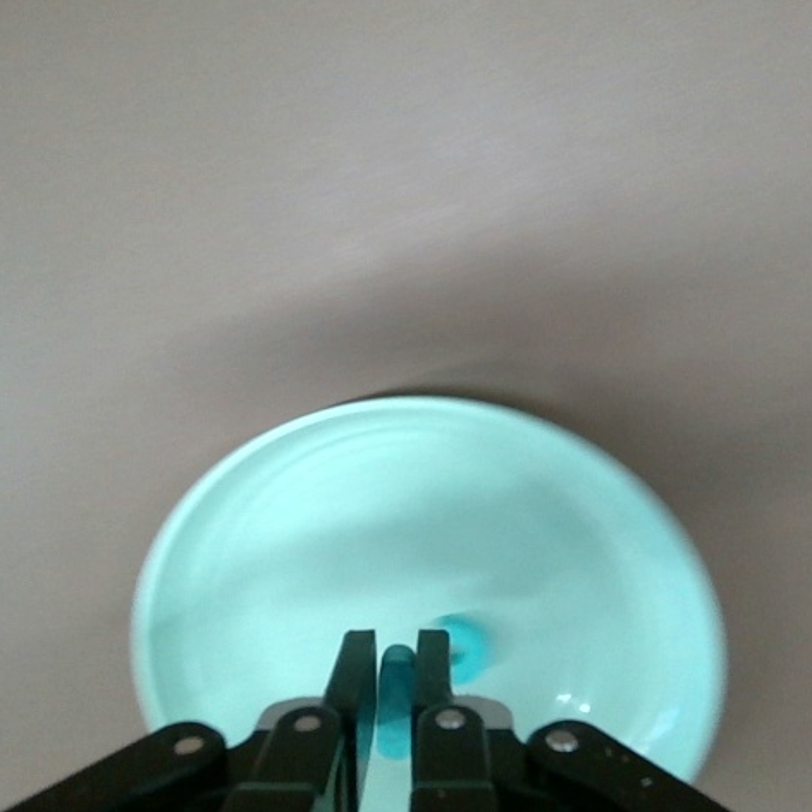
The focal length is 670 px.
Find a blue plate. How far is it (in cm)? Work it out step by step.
Location: (394, 516)
Endpoints: (150, 555), (714, 600)
Apparent size = sqrt((714 - 150)^2 + (600 - 555)^2) = 566 px
Real size ≈ 18.7 cm
Distance from the camera = focal length * real size / apparent size = 670 * 18.7 / 566 = 22.1 cm
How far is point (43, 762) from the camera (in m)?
0.273
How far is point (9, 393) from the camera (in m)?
0.235
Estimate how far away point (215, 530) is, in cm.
22.7
